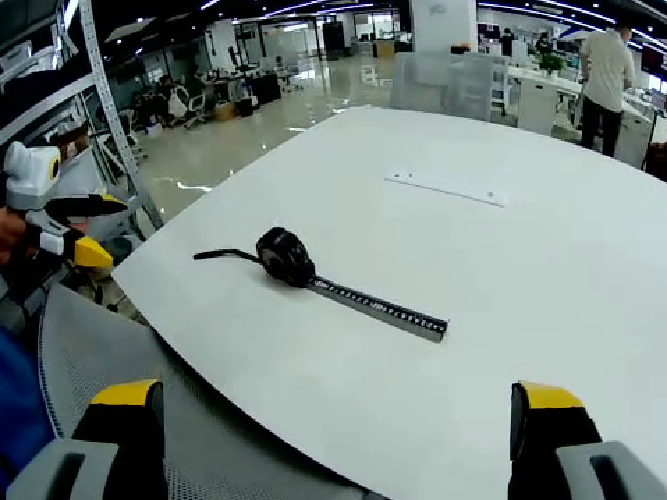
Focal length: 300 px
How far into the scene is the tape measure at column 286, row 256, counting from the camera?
44.3 cm.

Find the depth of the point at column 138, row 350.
36.1 cm.

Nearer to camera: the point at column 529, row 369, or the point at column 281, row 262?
The point at column 529, row 369.

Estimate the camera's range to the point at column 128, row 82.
454.8 cm.

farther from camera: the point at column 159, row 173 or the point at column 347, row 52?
The point at column 347, row 52.

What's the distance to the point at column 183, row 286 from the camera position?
50.9 cm.

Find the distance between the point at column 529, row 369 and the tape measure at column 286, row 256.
38.8 cm.

